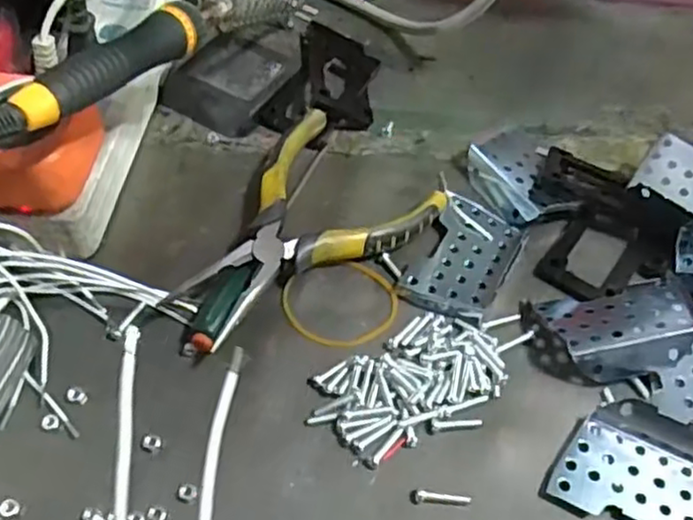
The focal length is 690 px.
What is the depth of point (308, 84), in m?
0.412
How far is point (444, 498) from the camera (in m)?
0.286
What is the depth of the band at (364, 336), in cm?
34.2
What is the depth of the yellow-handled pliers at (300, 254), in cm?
35.5
